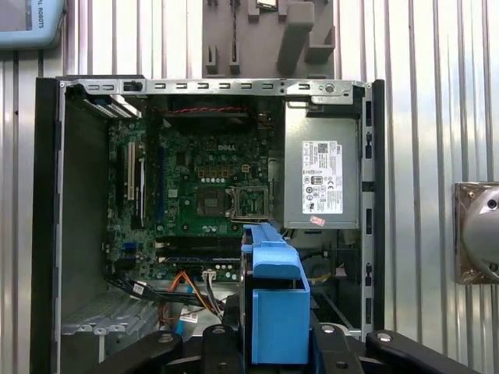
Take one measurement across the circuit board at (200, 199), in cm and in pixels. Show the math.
Actual size ≈ 24.5 cm
Opposite edges: (108, 197), (269, 201)
Apparent size = sqrt((269 - 108)^2 + (201 - 197)^2) = 161 px
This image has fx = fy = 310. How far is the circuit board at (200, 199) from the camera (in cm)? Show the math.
Depth = focal length * actual size / apparent size = 310 * 24.5 / 161 = 47.2 cm
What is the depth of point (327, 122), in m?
0.33
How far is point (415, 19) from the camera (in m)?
0.50
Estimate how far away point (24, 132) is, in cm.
49.2
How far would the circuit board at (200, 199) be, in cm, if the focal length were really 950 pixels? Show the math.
Depth = focal length * actual size / apparent size = 950 * 24.5 / 161 = 144.6 cm
